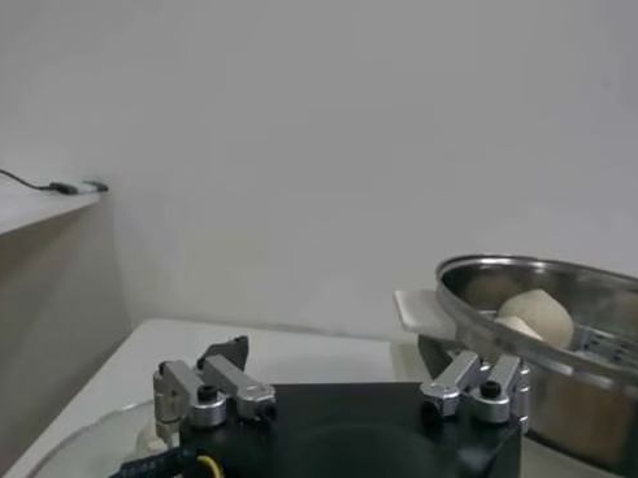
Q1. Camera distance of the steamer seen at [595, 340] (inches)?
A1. I'd say 19.3 inches.

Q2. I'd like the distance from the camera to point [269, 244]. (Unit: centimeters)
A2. Its depth is about 74.1 centimeters.

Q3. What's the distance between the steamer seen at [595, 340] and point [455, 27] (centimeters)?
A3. Approximately 47.8 centimeters.

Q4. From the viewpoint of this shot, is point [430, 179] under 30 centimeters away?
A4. Nope.

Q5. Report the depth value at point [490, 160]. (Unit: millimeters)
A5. It's roughly 700 millimeters from the lens.

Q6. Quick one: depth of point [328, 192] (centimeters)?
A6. 71.7 centimeters.

